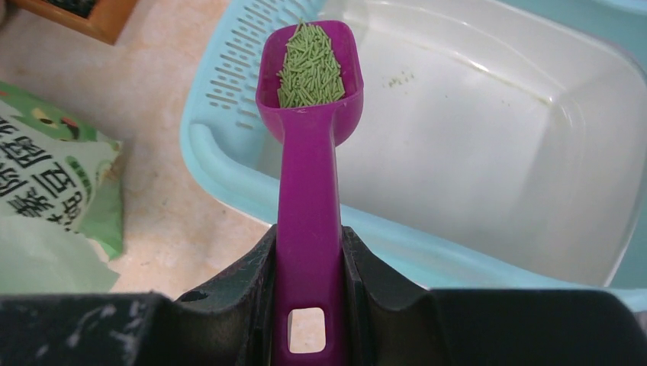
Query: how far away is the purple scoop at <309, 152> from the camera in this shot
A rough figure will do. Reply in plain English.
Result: By my estimate, the purple scoop at <309, 152> is 5 inches from the camera.
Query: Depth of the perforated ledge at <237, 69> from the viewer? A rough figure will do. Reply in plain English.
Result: From the lens, the perforated ledge at <237, 69> is about 13 inches away.
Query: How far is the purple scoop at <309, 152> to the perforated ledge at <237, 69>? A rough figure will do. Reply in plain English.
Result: Going straight from the purple scoop at <309, 152> to the perforated ledge at <237, 69> covers 9 inches.
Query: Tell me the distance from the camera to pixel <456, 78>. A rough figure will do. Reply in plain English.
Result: The depth of pixel <456, 78> is 18 inches.
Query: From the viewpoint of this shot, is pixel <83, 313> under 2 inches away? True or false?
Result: True
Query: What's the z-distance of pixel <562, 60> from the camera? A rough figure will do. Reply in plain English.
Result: The camera is separated from pixel <562, 60> by 15 inches.
